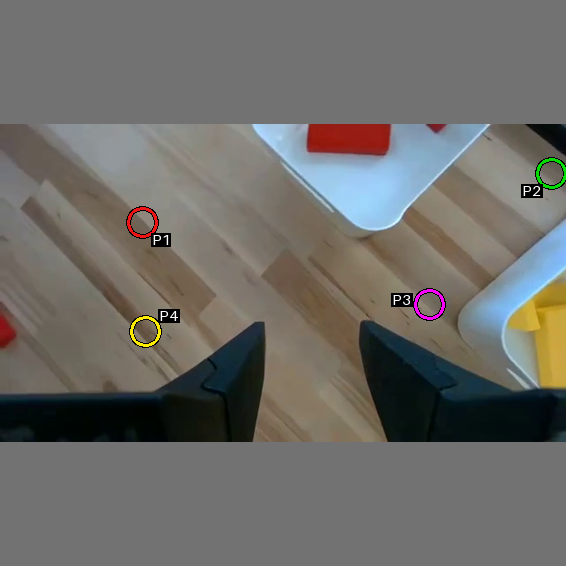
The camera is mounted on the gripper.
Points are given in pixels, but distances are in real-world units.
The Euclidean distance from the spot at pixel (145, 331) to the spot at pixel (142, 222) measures eleven centimetres.
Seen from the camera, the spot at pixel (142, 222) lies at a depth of thirty centimetres.
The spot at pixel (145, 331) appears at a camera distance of thirty centimetres.
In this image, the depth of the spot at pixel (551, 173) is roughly twenty-six centimetres.
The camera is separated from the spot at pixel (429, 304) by twenty-seven centimetres.
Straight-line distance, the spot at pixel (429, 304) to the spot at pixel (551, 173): seventeen centimetres.
